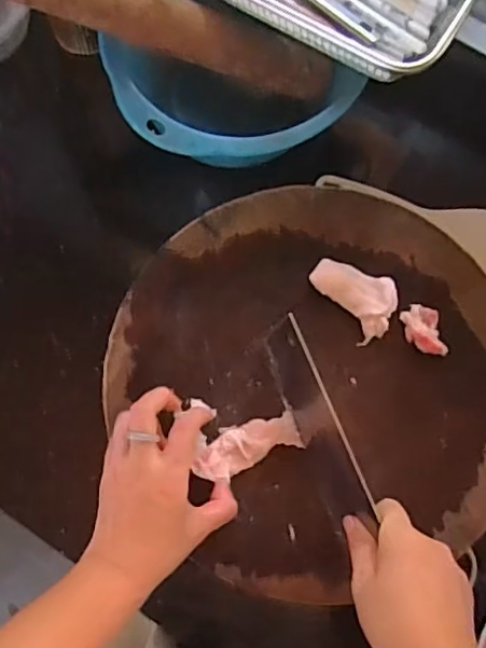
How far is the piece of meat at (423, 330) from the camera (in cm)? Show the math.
Opposite edges: (415, 304), (429, 355)
Real size ≈ 4.5 cm
Size in the image = √((429 − 415)² + (355 − 304)²) = 53 px
Focal length ≈ 600 px
Depth = focal length × real size / size in the image = 600 × 4.5 / 53 = 50.9 cm
